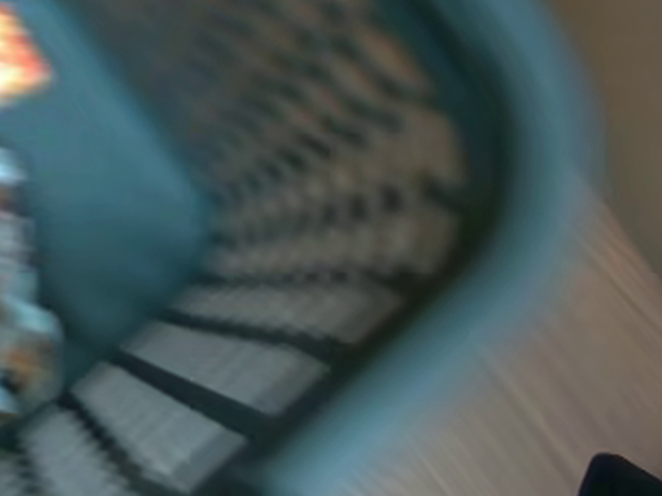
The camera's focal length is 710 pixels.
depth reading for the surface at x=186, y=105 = 379 mm
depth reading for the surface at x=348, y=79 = 278 mm
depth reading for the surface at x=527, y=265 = 216 mm
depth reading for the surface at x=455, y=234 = 239 mm
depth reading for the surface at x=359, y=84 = 275 mm
